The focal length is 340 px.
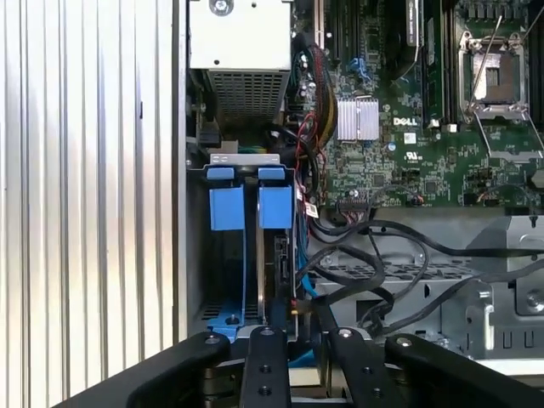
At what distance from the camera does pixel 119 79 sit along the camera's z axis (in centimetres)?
35.5

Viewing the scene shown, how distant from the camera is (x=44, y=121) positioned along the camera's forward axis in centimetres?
34.5

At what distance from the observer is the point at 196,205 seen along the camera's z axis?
0.741 feet

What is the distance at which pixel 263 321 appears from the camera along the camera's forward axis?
221mm

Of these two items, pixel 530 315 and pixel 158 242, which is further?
pixel 158 242

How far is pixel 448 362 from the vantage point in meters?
0.098

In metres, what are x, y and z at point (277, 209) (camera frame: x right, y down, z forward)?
(0.004, 0.001, 0.214)

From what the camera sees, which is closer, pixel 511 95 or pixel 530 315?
pixel 530 315

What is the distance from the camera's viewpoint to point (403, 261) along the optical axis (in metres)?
0.369

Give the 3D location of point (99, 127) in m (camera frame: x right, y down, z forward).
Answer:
(-0.181, -0.085, 0.351)

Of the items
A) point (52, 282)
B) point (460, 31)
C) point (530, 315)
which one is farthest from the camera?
point (460, 31)

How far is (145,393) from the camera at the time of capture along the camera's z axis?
0.287 ft

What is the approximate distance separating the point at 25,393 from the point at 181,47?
0.367 metres

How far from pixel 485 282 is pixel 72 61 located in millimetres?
435

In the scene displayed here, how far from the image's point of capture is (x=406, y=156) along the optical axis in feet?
1.192

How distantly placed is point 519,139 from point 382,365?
1.279ft

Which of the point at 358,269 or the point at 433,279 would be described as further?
the point at 358,269

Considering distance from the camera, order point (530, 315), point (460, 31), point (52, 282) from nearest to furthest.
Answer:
point (530, 315) < point (52, 282) < point (460, 31)

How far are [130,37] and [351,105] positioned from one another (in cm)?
24.8

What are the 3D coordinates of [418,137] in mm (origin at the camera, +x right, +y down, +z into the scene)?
(160, -78, 365)

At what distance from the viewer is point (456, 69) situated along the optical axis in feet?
1.182

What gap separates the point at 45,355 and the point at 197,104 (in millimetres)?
305

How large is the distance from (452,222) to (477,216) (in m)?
0.030
